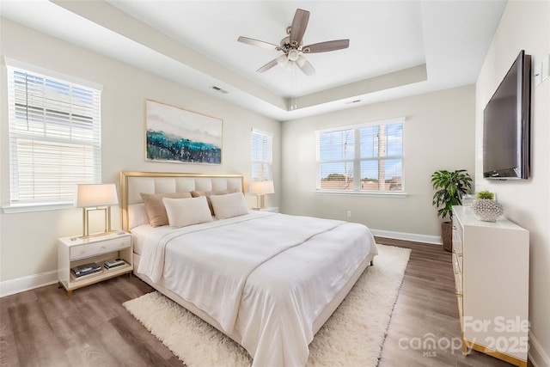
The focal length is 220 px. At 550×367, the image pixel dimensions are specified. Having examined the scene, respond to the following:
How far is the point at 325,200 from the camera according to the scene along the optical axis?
17.2 feet

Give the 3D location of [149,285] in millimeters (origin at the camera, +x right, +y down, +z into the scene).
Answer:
(-1379, 1121, 2455)

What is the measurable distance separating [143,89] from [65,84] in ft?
2.75

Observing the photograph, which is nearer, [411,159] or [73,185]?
[73,185]

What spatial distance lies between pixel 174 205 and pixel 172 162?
42.5 inches

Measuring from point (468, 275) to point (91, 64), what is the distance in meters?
4.29

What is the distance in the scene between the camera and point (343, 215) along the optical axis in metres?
5.00

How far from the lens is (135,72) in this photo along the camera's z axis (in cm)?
312

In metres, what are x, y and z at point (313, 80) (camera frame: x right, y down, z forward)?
(0.70, -1.90, 4.12)

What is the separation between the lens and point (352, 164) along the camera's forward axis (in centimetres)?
490

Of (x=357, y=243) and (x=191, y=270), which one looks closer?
(x=191, y=270)

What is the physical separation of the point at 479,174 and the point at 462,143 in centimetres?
72

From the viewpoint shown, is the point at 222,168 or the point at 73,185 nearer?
the point at 73,185

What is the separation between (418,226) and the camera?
4.15 metres

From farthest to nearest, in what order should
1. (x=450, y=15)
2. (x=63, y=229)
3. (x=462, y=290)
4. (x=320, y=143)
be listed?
1. (x=320, y=143)
2. (x=63, y=229)
3. (x=450, y=15)
4. (x=462, y=290)

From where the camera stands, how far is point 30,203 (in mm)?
2355

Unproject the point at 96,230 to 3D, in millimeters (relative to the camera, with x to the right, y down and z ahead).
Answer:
(-2220, 588, 2789)

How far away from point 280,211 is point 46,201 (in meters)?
4.45

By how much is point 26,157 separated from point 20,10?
1384 millimetres

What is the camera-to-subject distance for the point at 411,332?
173 cm

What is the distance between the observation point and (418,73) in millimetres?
3578

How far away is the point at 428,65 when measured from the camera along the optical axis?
3.09 m

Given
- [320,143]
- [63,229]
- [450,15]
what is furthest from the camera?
[320,143]
